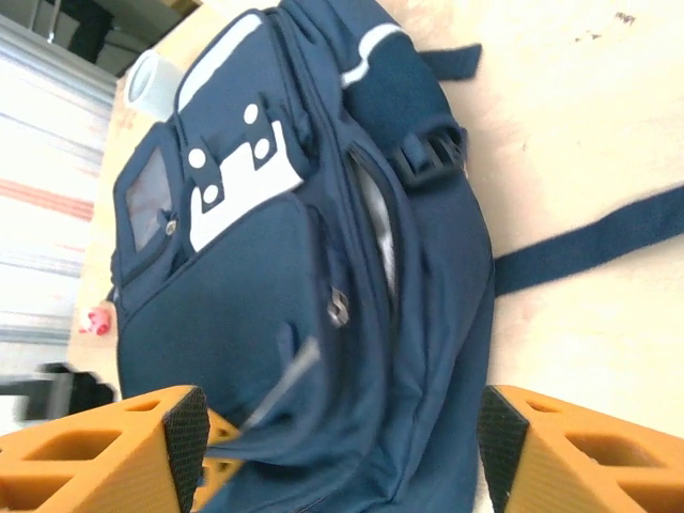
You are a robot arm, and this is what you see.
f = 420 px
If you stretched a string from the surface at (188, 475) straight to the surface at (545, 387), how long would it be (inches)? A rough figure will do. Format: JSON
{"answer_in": 8}
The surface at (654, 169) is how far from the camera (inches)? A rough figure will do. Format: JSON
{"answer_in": 9}
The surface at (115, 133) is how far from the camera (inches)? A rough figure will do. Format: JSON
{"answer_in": 29}
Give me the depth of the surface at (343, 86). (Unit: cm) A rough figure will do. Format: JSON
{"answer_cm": 26}
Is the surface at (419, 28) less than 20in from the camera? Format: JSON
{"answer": true}
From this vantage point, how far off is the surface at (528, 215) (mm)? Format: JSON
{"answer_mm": 253}
